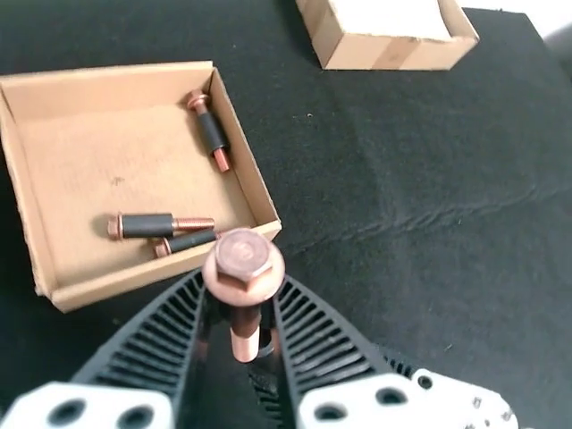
Measured in 3D, the distance from the copper bolt @ (x=243, y=261) to the spot at (x=50, y=255) is 22.7cm.
Weighing the cardboard box @ (x=90, y=152) against the copper bolt @ (x=243, y=261) for camera distance, the nearer is the copper bolt.
The straight-line distance between the spot at (x=264, y=58) and the spot at (x=188, y=239) is 23.8cm.
The actual distance between the spot at (x=145, y=156) and the cardboard box @ (x=90, y=152) is close to 4.0cm.
The spot at (x=244, y=123) and the spot at (x=301, y=206) sit about 10.0cm from each other.
